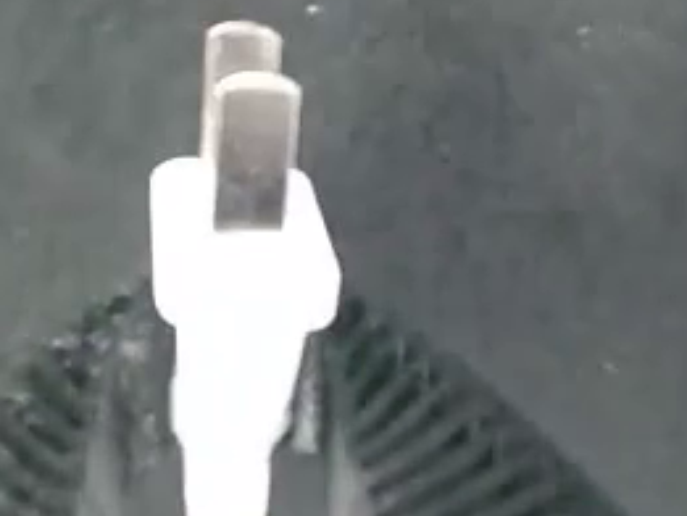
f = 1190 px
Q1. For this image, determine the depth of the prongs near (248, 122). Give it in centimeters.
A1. 10.7 centimeters.

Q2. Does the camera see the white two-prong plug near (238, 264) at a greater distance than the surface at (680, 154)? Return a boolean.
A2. False

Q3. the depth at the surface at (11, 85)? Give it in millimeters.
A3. 141 millimeters.

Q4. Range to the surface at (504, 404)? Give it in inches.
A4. 4.3 inches.

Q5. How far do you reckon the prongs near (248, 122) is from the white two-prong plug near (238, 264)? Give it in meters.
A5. 0.014 meters.

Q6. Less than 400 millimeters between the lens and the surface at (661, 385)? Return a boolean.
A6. True

